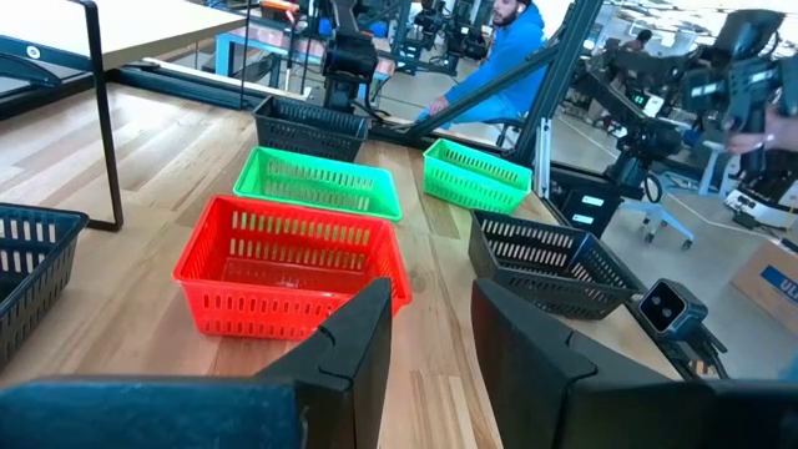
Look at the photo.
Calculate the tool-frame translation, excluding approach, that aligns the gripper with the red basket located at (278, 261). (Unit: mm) 124 to the left / 99 down
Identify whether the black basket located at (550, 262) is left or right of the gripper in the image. right
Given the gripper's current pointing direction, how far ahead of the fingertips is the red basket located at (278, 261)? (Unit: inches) 9.4
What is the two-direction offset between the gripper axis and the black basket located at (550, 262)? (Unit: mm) 169 to the right / 151 down
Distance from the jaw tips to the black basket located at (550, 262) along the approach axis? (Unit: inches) 13.8
